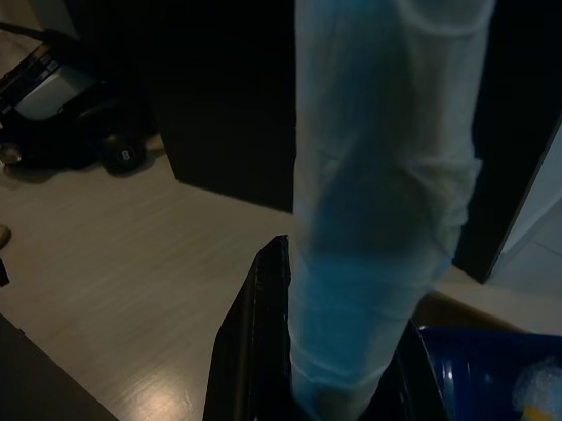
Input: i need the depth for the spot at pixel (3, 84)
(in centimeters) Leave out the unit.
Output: 140.1
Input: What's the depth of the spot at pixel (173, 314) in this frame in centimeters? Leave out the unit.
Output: 100.1
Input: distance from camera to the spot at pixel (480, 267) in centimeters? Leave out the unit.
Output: 95.2
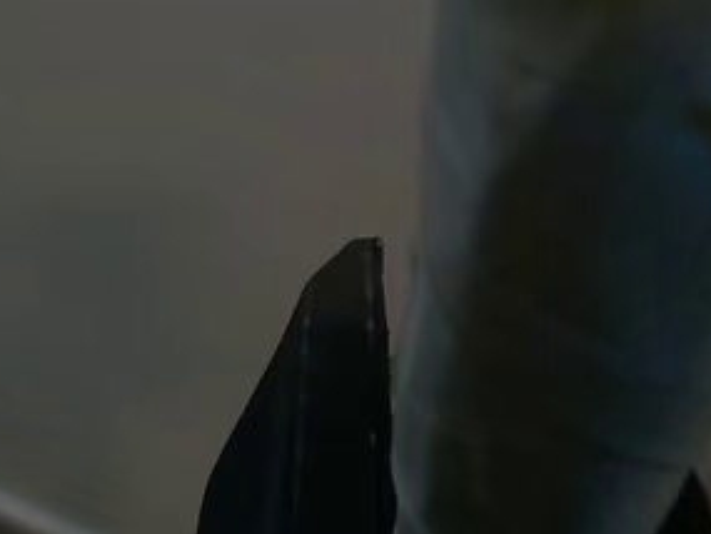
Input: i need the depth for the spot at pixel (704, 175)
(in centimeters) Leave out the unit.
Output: 5.4
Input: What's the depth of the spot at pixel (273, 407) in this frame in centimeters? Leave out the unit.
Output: 7.9
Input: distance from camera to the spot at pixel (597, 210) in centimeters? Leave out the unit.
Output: 5.6
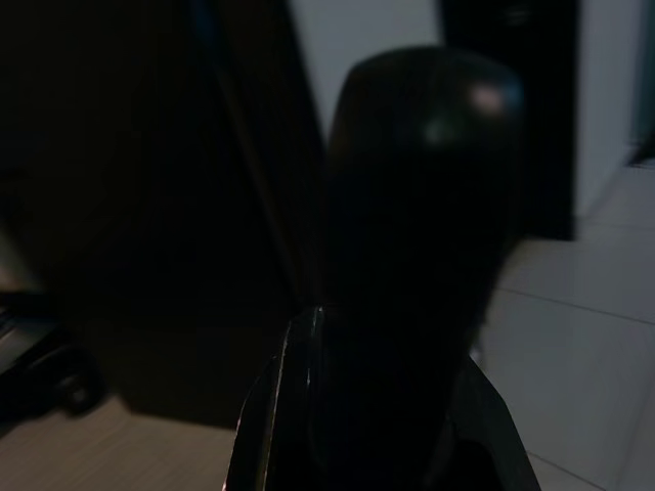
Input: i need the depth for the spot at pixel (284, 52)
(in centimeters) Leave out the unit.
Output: 61.4
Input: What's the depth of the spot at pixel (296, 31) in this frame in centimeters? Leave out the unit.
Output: 60.5
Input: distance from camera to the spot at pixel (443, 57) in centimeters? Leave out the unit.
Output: 5.0
